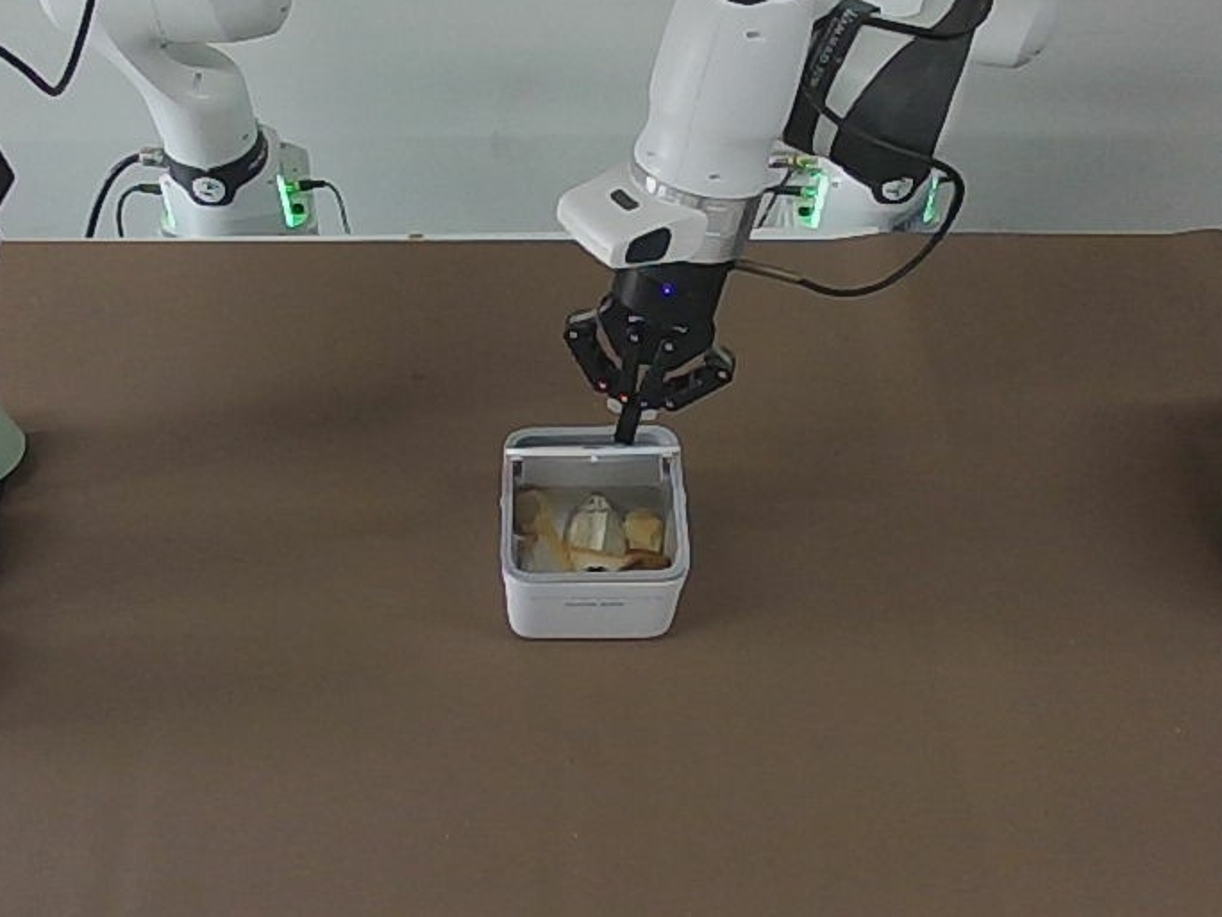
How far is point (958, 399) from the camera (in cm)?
111.2
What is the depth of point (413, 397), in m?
1.109
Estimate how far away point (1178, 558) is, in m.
1.016
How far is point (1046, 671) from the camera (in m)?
0.943
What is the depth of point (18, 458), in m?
1.028
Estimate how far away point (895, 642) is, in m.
0.961
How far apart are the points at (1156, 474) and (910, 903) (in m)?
0.507
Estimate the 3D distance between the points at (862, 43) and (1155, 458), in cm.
62.3
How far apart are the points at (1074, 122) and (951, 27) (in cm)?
145.9
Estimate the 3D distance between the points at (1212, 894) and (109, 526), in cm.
97.2
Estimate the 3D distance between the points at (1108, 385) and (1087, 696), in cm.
36.1
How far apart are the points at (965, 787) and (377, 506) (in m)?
0.565
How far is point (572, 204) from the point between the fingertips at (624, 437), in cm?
21.9
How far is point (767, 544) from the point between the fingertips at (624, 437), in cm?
24.2
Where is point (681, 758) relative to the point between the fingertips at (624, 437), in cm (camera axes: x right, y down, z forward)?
5.0, 26.3, 5.0
